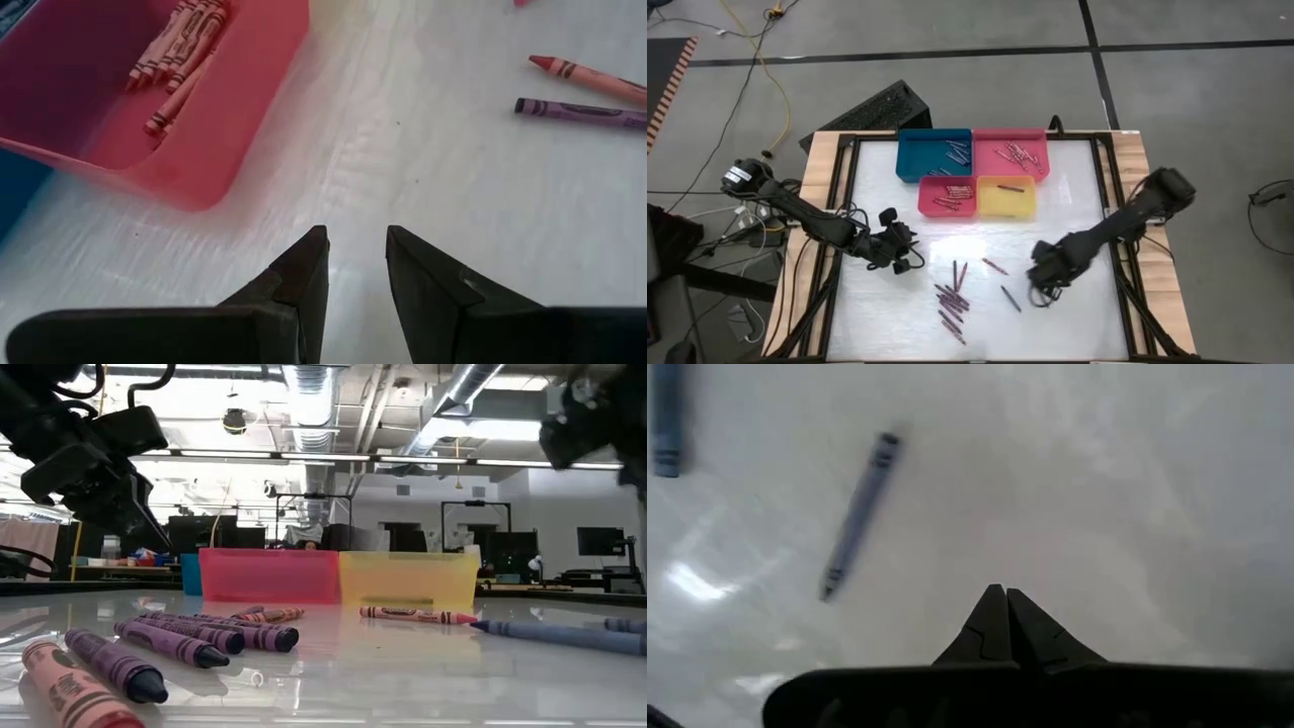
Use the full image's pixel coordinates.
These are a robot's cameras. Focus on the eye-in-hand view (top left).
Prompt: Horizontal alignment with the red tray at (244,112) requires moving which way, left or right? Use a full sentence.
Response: Relative to my fingers, the red tray at (244,112) is on my left.

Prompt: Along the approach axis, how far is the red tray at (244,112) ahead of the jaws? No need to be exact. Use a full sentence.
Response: For the fingertips to be even with the red tray at (244,112), the arm must advance 9 cm.

